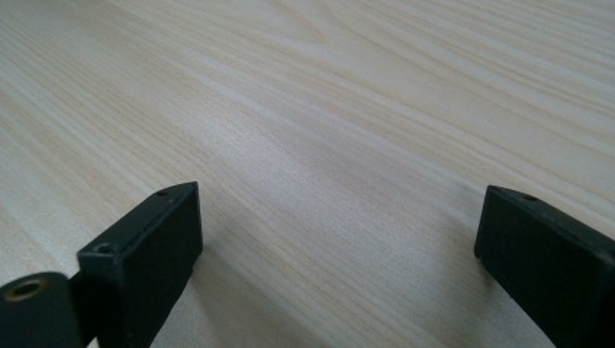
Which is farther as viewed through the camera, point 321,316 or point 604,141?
point 604,141

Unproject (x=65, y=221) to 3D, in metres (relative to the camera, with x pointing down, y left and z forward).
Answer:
(0.016, 0.081, 0.106)

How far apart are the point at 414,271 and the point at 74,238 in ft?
0.363

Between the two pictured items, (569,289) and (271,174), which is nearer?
(569,289)

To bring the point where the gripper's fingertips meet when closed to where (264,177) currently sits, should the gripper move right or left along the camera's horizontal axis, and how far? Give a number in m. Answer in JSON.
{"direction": "left", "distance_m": 0.024}

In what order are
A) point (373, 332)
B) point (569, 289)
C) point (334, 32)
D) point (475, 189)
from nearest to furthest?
point (569, 289) < point (373, 332) < point (475, 189) < point (334, 32)

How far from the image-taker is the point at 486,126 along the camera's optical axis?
0.125m

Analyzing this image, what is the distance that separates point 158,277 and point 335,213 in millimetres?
60

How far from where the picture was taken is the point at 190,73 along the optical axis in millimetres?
138

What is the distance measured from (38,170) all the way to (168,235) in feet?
0.279

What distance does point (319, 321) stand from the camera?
0.306ft

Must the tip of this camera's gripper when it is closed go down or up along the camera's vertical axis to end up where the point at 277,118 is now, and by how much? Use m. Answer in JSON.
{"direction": "up", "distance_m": 0.029}

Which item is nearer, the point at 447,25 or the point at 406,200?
the point at 406,200

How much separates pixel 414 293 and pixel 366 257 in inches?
0.70

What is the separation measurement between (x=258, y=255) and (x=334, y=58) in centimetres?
9.2

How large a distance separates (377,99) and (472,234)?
63 millimetres

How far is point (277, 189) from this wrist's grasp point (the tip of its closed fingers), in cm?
1.9

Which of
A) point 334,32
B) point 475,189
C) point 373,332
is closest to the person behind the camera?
point 373,332

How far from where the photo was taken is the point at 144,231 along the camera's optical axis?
0.198 ft

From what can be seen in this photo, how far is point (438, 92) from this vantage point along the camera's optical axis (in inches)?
5.26

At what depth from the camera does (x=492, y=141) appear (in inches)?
4.81

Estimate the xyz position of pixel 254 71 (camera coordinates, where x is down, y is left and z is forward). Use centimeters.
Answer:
(-4.5, 2.3, 13.8)

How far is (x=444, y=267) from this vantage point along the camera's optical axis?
0.101 metres

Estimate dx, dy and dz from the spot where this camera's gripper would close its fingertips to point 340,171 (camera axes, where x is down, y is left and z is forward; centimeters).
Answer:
(-0.7, -0.3, 0.4)

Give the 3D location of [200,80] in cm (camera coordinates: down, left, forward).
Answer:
(-4.0, 4.6, 13.6)

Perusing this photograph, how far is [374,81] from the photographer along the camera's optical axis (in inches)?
5.35

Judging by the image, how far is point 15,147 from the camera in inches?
4.73
